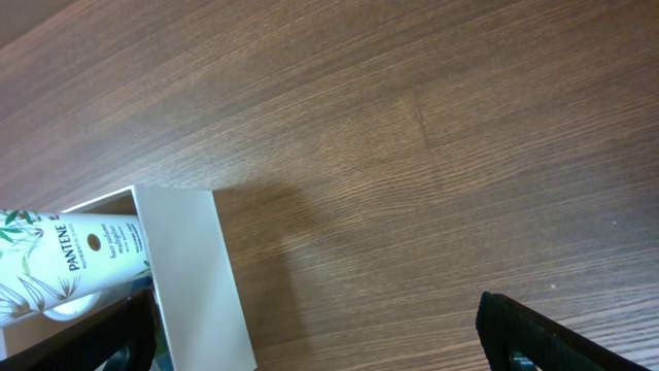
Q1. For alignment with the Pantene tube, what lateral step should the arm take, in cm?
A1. left by 15.7 centimetres

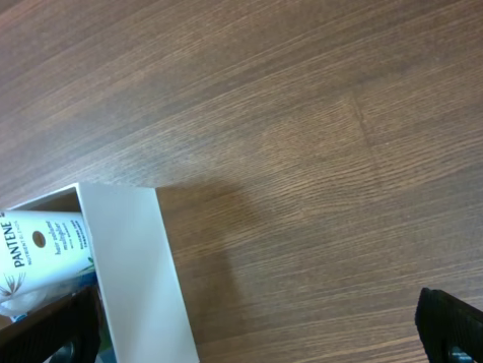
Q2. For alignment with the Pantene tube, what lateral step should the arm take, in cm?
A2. left by 15.7 centimetres

